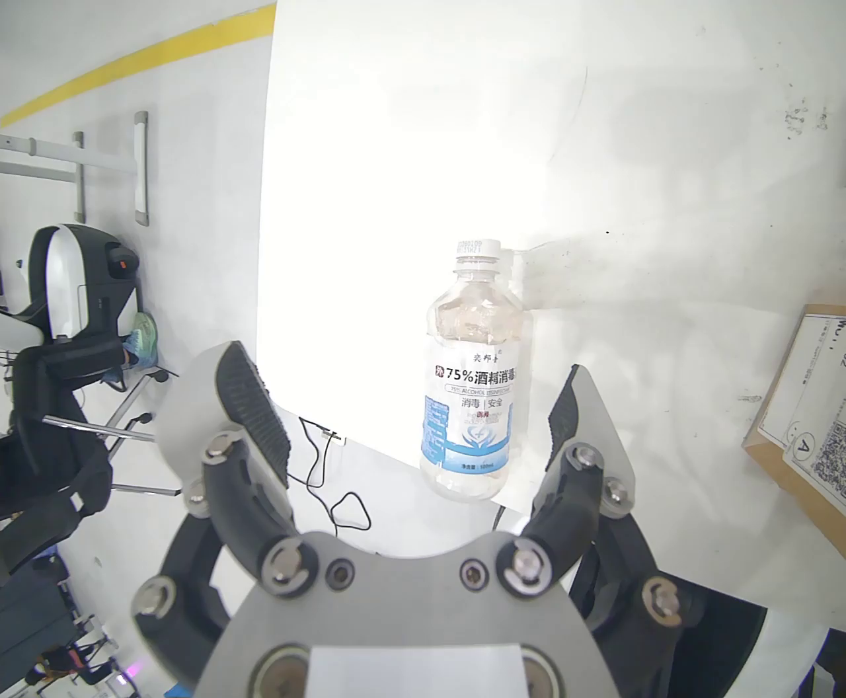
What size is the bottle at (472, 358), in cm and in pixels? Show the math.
Actual size ≈ 17.4 cm
Edge pixels: (465, 501), (478, 239)
Apparent size = √((478 - 465)² + (501 - 239)²) = 262 px
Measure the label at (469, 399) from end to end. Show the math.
Actual size ≈ 8.9 cm
Edge pixels: (465, 473), (473, 342)
Apparent size = √((473 - 465)² + (473 - 342)²) = 131 px
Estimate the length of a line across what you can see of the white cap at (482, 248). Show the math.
Actual size ≈ 2.6 cm
Edge pixels: (457, 248), (500, 248)
Apparent size = 500 - 457 = 43 px
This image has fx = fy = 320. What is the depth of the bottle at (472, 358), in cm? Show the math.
Depth = focal length · actual size / apparent size = 320 · 17.4 / 262 = 21.3 cm
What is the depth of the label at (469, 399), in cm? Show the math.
Depth = focal length · actual size / apparent size = 320 · 8.9 / 131 = 21.7 cm
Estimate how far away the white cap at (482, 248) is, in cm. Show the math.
Depth = focal length · actual size / apparent size = 320 · 2.6 / 43 = 19.3 cm
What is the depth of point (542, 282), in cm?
22.7
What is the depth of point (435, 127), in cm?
23.7
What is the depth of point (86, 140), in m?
1.50
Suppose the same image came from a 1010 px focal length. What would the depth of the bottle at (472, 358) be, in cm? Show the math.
Depth = focal length · actual size / apparent size = 1010 · 17.4 / 262 = 67.1 cm
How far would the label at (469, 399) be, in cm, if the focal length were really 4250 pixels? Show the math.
Depth = focal length · actual size / apparent size = 4250 · 8.9 / 131 = 288.7 cm
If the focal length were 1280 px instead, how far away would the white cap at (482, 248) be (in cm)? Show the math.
Depth = focal length · actual size / apparent size = 1280 · 2.6 / 43 = 77.4 cm
